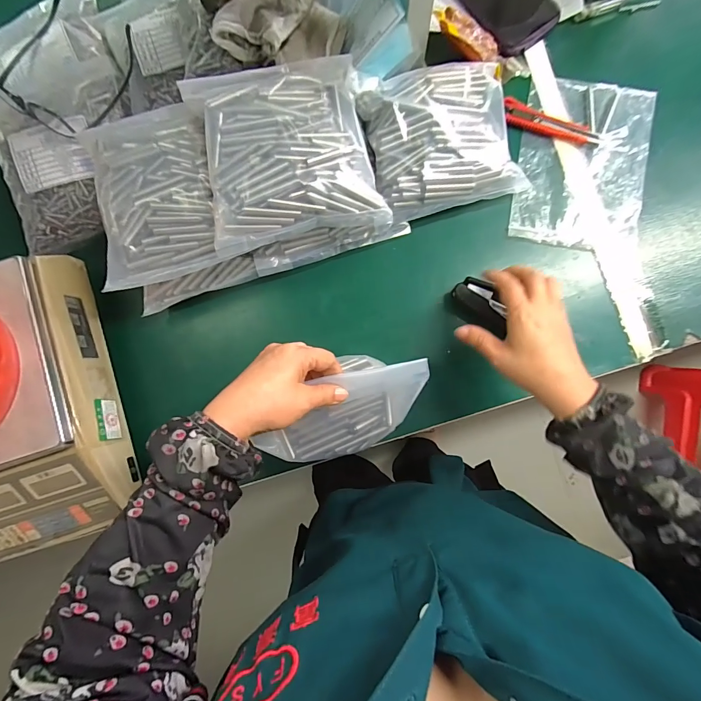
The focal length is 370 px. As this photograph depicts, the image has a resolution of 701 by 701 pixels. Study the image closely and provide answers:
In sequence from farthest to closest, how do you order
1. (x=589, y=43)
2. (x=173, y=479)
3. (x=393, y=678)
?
(x=589, y=43) → (x=173, y=479) → (x=393, y=678)

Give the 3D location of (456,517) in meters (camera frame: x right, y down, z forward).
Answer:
(0.077, 0.121, 0.263)

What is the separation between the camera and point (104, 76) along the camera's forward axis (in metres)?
0.477

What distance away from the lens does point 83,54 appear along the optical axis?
0.495 metres

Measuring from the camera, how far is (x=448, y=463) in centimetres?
46.9

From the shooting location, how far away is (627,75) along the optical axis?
1.525ft

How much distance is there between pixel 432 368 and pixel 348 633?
312mm

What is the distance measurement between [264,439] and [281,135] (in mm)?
302

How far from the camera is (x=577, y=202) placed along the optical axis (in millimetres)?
444

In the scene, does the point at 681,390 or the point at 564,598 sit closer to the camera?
the point at 564,598

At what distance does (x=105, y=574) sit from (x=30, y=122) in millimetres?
547

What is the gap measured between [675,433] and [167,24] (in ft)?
4.618

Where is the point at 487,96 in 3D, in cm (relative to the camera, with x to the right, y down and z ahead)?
(15.3, -28.1, 41.4)

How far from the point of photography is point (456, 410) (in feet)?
1.433

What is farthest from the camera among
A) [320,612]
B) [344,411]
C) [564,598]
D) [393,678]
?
[344,411]

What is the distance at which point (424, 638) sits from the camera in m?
0.161

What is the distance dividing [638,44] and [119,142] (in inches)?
25.09

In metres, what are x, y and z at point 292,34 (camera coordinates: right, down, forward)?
(-0.065, -0.360, 0.432)

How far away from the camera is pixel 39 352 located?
388 millimetres

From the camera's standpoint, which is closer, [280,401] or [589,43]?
[280,401]

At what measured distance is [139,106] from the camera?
48.7 cm

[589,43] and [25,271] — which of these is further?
[589,43]

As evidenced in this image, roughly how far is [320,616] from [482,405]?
296 mm
